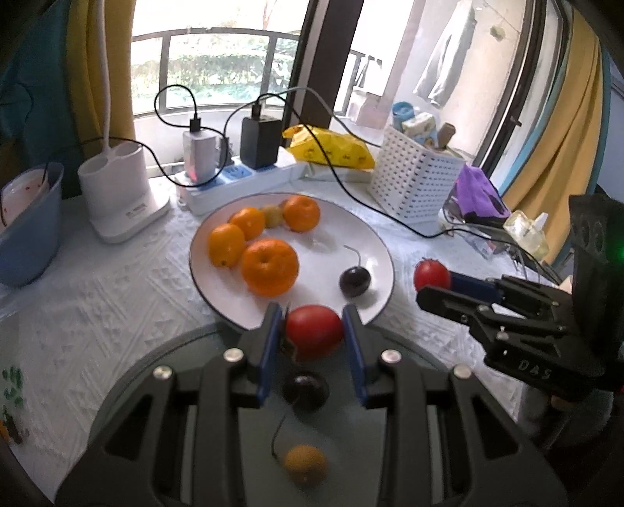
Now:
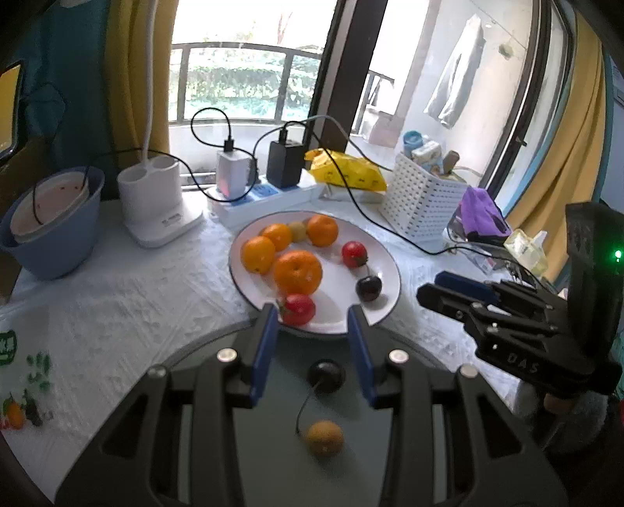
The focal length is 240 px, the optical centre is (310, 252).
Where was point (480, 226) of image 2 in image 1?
[478, 206]
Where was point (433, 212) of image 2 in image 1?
[428, 191]
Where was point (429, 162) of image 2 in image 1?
[422, 134]
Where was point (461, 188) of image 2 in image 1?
[458, 164]
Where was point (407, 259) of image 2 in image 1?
[400, 244]
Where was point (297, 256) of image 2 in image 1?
[267, 245]
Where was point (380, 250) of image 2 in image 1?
[369, 235]
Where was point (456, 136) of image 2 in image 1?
[447, 115]
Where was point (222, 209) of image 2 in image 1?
[189, 195]
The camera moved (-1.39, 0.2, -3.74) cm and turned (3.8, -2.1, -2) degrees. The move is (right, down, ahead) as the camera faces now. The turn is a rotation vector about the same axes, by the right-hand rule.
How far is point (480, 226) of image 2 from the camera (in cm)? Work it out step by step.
In image 1: (478, 206)
Lens distortion: too large to triangulate
Depth by eye ~ 39.0 cm
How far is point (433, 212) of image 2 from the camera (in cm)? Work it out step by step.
In image 1: (428, 191)
Lens distortion: too large to triangulate
Depth by eye ~ 32.1 cm
